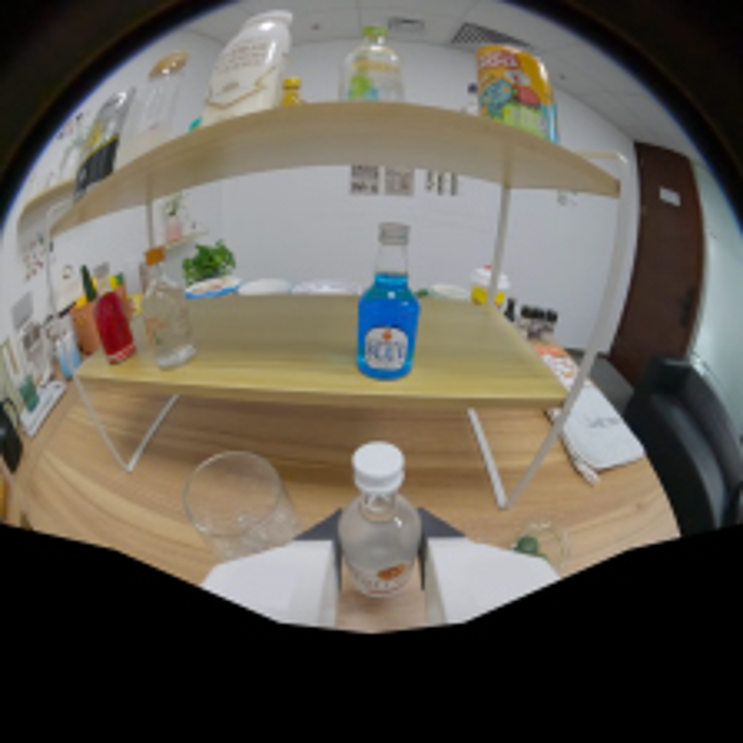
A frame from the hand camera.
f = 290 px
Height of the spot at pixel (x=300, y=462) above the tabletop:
0.0 cm
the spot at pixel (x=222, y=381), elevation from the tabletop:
16.0 cm
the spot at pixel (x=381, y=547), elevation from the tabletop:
16.4 cm
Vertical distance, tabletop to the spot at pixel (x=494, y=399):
15.9 cm
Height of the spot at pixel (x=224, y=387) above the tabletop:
15.9 cm
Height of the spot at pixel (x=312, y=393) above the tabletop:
15.8 cm
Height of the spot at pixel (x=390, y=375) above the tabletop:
16.4 cm
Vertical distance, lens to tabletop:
27.2 cm
